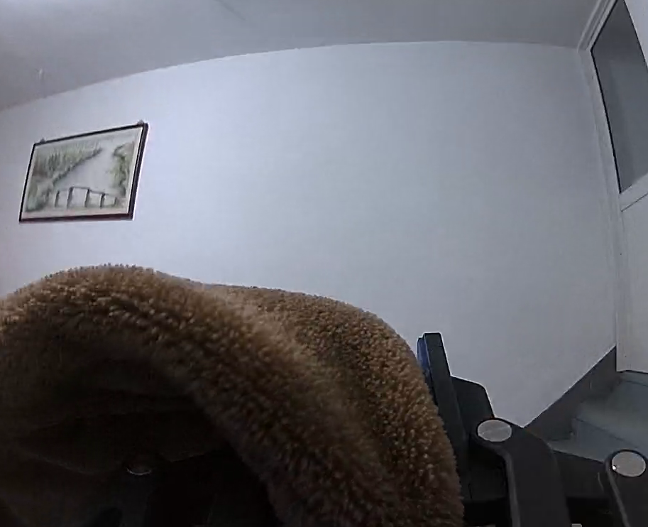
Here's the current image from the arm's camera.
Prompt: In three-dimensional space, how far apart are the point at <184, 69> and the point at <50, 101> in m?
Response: roughly 1.37 m

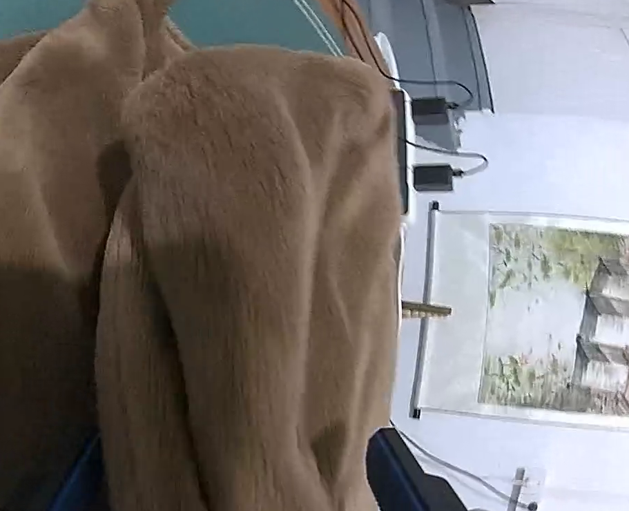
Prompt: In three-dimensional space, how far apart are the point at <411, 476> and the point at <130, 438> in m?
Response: roughly 0.07 m

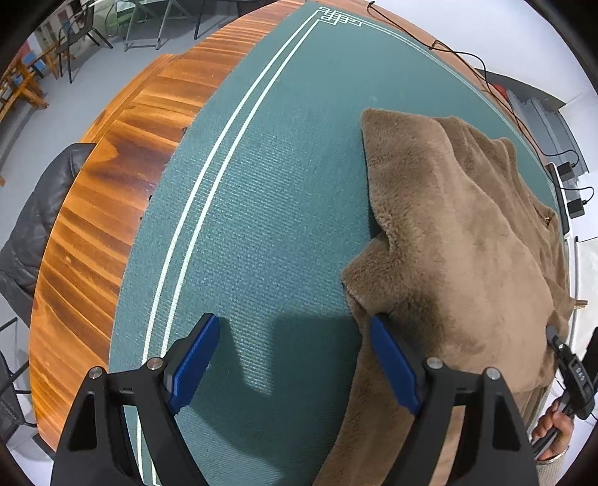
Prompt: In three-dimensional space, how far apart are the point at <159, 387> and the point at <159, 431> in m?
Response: roughly 0.02 m

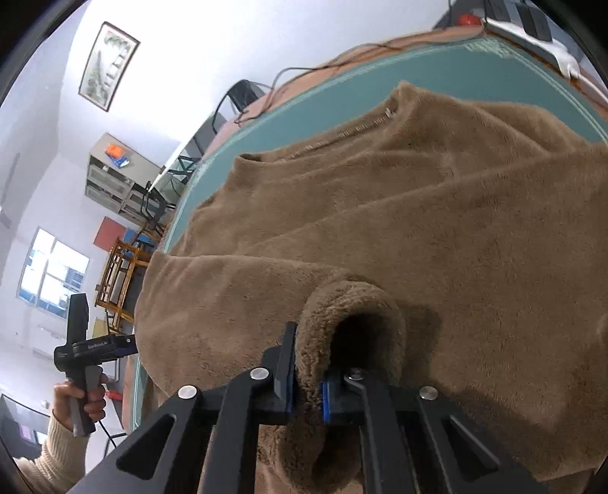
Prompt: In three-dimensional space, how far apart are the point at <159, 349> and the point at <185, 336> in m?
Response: roughly 0.04 m

